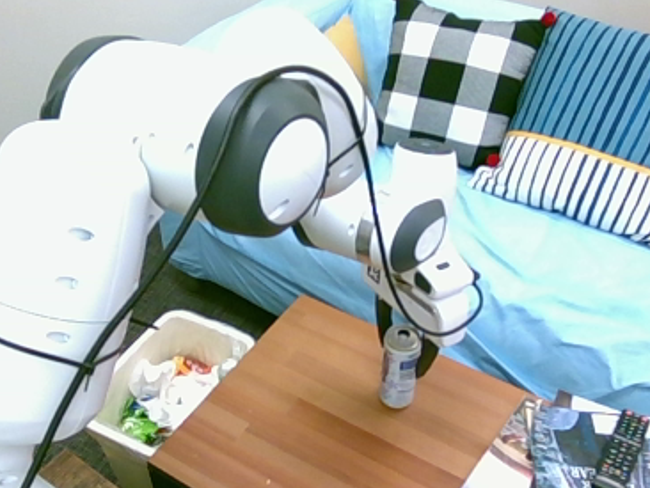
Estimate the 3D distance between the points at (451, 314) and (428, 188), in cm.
17.4
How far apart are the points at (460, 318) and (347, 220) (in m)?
0.214
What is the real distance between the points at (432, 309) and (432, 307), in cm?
0.3
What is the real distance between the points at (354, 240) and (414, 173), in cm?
10.5
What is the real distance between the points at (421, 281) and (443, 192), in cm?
11.8
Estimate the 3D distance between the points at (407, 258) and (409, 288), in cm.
16.3
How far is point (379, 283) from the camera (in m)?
1.034
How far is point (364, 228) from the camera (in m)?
0.814
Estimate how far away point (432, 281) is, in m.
0.895
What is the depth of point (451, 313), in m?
0.910
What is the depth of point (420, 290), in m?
0.926
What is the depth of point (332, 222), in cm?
83.6
